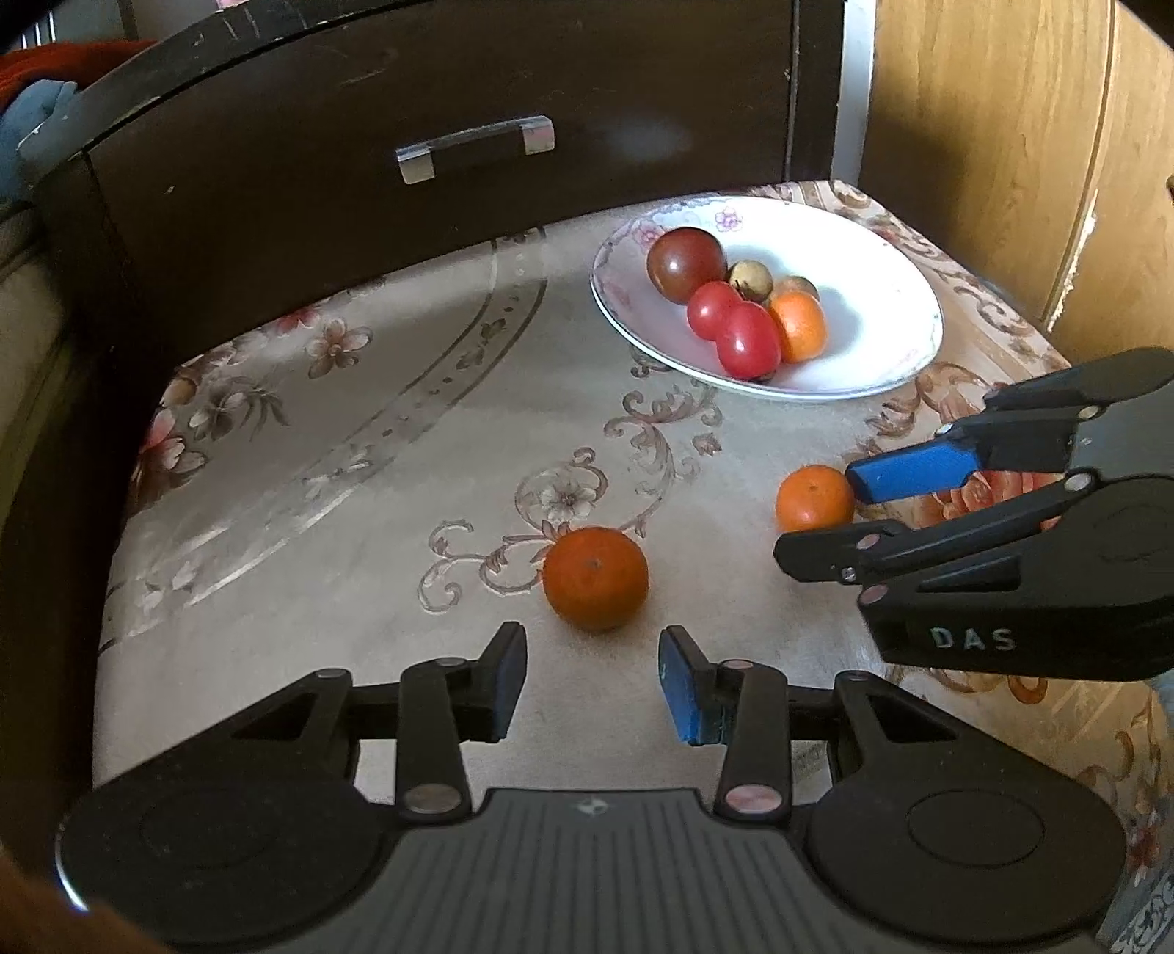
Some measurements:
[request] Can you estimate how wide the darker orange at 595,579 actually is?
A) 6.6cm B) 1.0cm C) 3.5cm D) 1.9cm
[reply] C)
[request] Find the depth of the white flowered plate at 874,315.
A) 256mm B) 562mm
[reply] A)
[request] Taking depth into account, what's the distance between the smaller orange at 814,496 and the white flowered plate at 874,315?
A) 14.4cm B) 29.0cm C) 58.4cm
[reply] A)
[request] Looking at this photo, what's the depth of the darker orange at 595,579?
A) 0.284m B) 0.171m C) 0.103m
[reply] B)
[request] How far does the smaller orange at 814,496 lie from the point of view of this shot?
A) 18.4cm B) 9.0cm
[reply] A)
